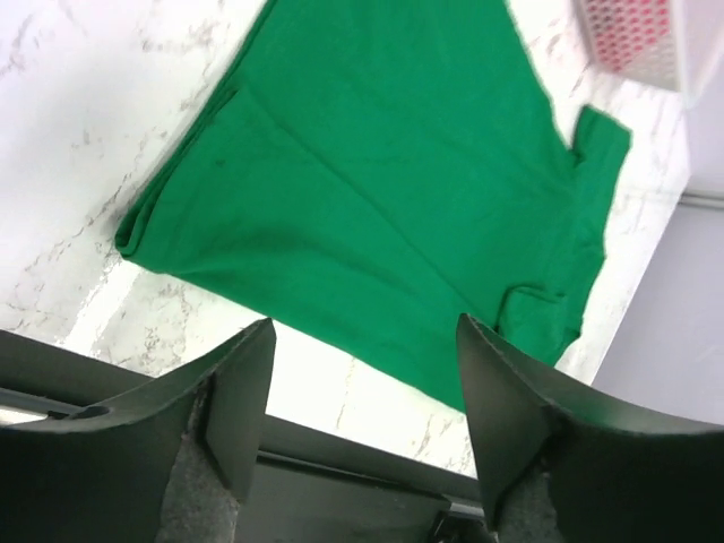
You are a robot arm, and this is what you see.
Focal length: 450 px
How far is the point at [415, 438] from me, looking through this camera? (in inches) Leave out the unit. 18.4
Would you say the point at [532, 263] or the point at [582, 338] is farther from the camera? point at [582, 338]
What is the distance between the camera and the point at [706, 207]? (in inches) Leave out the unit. 35.5
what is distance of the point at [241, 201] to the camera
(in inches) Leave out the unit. 10.3
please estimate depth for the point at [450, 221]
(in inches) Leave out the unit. 15.9
